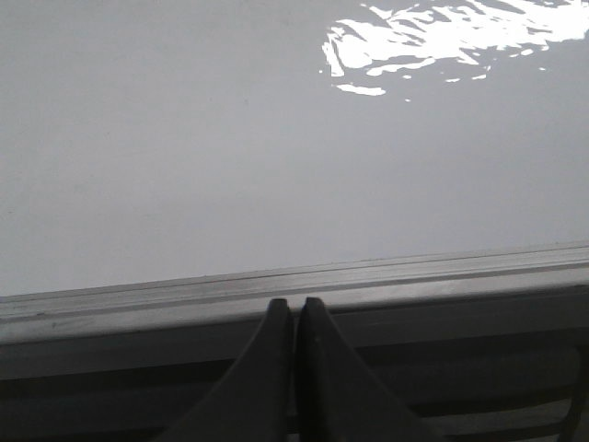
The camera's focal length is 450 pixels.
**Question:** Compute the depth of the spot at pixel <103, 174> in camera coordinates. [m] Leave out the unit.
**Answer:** 0.216

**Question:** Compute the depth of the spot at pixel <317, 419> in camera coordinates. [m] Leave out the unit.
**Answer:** 0.068

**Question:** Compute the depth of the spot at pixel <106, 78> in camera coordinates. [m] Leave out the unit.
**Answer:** 0.222

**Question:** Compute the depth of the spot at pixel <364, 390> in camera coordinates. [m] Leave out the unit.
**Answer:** 0.074

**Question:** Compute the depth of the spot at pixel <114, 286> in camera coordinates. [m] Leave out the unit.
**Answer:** 0.192

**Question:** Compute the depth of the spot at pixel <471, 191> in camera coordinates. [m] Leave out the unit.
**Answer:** 0.207

